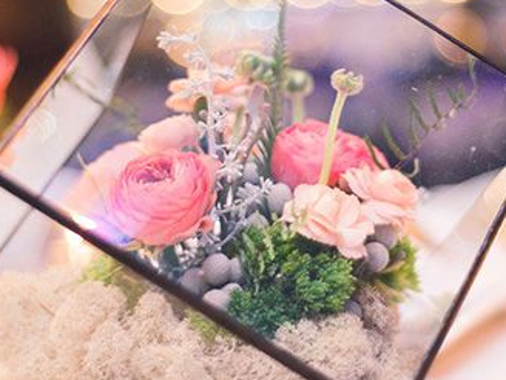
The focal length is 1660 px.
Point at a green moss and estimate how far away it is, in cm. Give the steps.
Pixel: (287, 278)
Endpoints: (242, 278), (354, 280)
Size in the image = sqrt((354 - 242)**2 + (280 - 278)**2) = 112 px
True size ~ 4.0 cm
Distance from the camera = focal length * true size / size in the image = 1660 * 4.0 / 112 = 59.3 cm
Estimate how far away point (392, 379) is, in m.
0.58
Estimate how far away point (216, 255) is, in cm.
59.4
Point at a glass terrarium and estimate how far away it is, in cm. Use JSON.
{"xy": [230, 224], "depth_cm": 60.6}
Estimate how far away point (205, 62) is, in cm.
64.8
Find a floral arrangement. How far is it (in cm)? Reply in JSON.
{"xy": [230, 254], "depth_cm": 59.8}
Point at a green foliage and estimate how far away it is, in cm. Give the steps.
Pixel: (275, 91)
Endpoints: (266, 170), (284, 3)
Size in the image = sqrt((284 - 266)**2 + (170 - 3)**2) = 168 px
True size ~ 6.6 cm
Distance from the camera = focal length * true size / size in the image = 1660 * 6.6 / 168 = 65.2 cm
